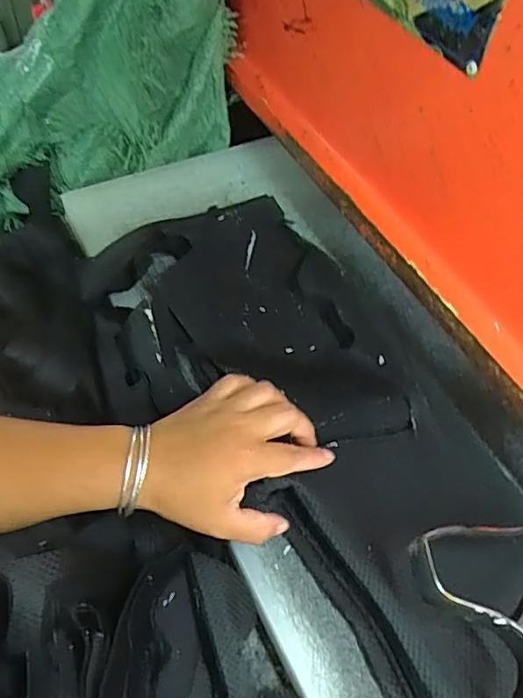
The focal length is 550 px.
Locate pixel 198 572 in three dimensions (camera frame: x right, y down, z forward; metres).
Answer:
(-0.048, 0.172, 0.400)

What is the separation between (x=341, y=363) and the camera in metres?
0.49

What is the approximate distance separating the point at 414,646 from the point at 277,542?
123 millimetres

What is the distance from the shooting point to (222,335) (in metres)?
0.51

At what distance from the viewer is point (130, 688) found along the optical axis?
0.34 m

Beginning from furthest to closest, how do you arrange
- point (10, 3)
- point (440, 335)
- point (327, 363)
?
point (10, 3), point (440, 335), point (327, 363)

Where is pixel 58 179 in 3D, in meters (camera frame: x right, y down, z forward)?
(-0.250, -0.204, 0.683)

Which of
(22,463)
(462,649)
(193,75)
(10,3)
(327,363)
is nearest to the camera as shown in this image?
(22,463)

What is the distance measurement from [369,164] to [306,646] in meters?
0.45

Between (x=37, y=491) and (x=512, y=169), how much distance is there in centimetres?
39.8

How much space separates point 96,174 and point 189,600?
52.2 cm

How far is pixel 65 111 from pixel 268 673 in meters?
0.61

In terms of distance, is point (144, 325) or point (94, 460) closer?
point (94, 460)

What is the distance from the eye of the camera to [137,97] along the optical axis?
0.63 metres

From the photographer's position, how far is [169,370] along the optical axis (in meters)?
0.51

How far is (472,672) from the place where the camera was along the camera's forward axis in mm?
362

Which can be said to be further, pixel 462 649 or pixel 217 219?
pixel 217 219

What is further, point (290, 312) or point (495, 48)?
point (290, 312)

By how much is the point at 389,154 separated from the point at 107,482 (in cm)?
40.3

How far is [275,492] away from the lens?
43.6 centimetres

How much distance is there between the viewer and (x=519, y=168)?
412 millimetres

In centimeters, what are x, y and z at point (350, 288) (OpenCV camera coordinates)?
(9.0, -5.9, 57.7)

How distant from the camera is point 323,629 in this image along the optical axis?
15.48 inches
